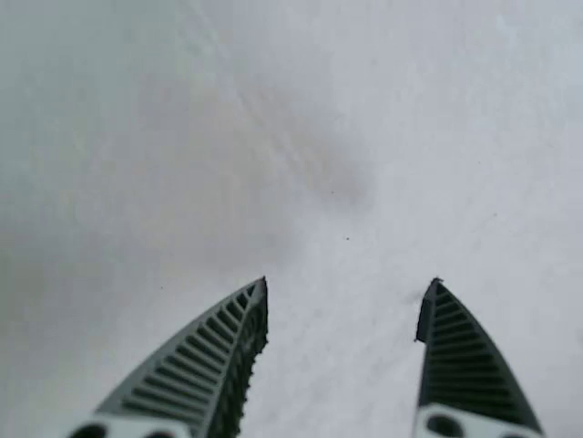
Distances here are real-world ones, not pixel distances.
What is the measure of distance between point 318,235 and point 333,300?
2.4 centimetres

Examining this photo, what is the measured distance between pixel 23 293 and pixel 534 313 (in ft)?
0.613

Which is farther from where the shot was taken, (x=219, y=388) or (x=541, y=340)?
(x=541, y=340)

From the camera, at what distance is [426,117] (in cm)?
15.7

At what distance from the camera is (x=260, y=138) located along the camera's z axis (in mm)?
146

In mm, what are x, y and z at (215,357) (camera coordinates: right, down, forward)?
(-17, 31, 93)

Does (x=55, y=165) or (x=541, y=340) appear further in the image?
(x=541, y=340)

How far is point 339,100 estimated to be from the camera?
0.150 metres

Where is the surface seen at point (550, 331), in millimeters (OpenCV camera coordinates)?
(104, 45, 165)

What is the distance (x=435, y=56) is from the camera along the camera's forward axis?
0.157m

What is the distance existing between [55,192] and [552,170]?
0.186 m

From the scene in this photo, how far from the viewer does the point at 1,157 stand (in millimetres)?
134

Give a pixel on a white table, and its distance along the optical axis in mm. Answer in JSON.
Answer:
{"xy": [274, 100], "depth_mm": 147}

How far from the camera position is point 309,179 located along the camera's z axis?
0.149 m

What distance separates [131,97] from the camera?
0.139 meters

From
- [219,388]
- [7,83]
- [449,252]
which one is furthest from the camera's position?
[449,252]

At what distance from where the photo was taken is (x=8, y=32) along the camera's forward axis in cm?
13.4

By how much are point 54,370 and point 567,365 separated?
0.633 ft
